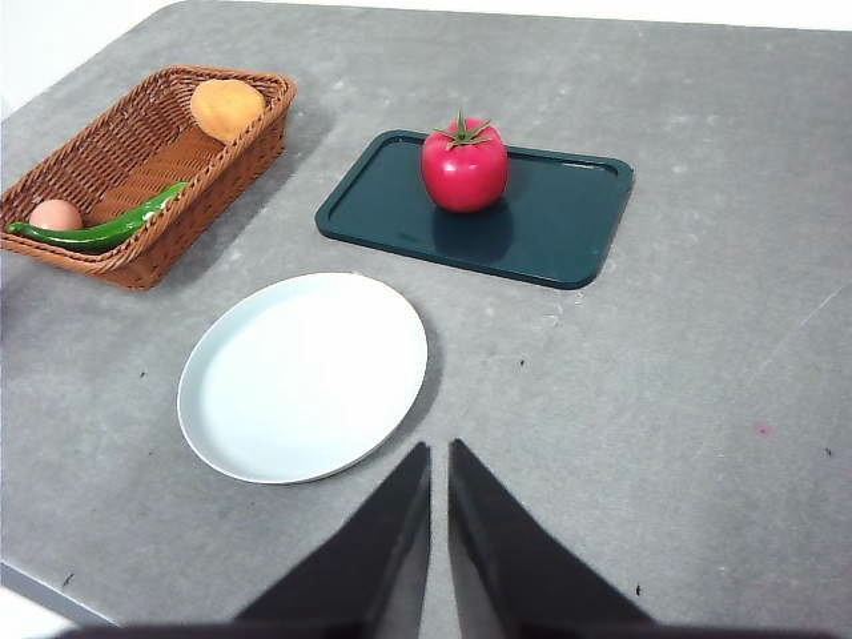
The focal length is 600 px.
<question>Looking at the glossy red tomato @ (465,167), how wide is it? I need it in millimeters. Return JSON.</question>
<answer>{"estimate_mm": 76}</answer>
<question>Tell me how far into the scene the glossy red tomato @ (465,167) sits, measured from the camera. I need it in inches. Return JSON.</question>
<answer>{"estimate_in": 19.6}</answer>
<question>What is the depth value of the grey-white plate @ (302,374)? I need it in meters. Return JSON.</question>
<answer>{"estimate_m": 0.453}</answer>
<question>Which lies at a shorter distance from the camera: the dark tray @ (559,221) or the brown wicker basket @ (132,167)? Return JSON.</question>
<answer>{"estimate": "dark tray"}</answer>
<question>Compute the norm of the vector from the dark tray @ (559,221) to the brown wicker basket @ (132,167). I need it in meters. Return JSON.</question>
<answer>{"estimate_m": 0.461}</answer>
